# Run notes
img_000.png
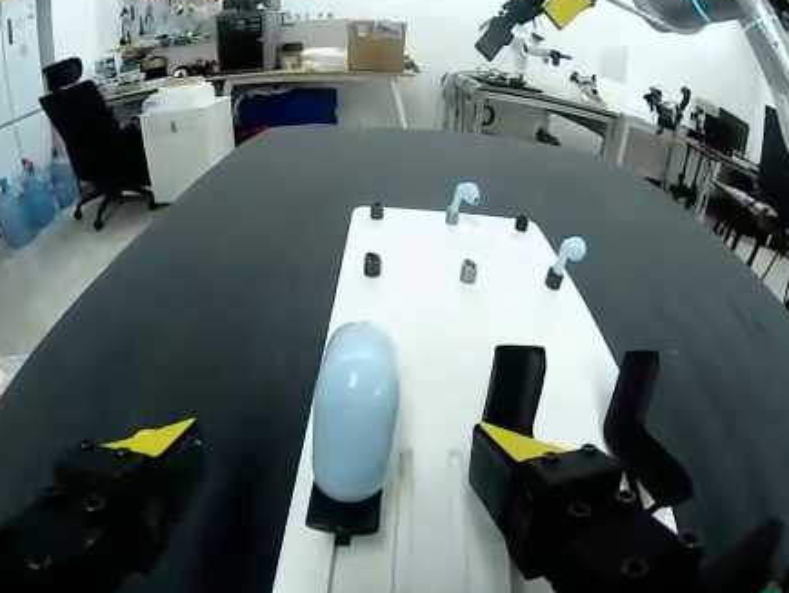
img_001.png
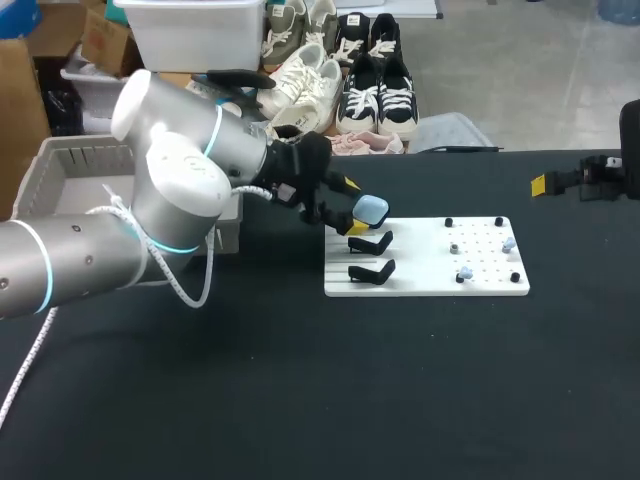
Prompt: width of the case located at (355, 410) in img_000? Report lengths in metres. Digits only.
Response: 0.023

